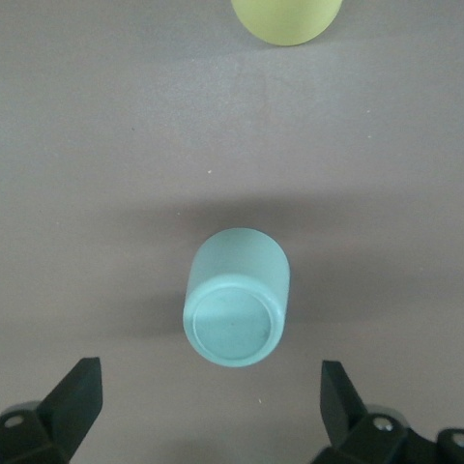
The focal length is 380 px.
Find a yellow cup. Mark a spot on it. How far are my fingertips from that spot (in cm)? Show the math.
Where the fingertips would meet: pixel (214, 369), depth ≈ 16.4 cm
Yellow cup: pixel (278, 21), depth ≈ 22.2 cm
Ahead = object depth - fingertip depth = 22.2 - 16.4 = 5.8 cm
Right of the fingertips ≈ 3.4 cm
Down from the fingertips ≈ -18.6 cm
Straight-line distance = √(ahead² + right² + down²) = √(5.8² + 3.4² + (-18.6)²) = 19.8 cm
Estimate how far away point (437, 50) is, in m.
0.246
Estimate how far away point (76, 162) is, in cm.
27.0
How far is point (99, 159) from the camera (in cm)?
26.9
